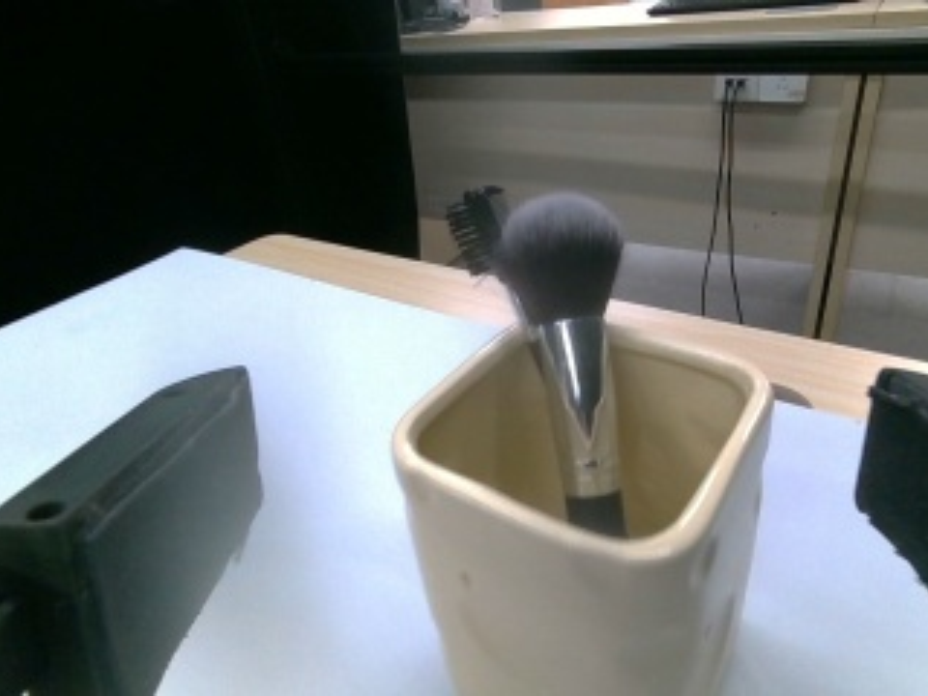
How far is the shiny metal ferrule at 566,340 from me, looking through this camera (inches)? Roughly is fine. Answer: 7
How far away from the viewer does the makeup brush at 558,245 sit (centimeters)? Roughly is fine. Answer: 17
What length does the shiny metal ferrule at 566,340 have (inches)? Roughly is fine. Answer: 2
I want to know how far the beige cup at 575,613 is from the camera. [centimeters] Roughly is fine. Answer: 14
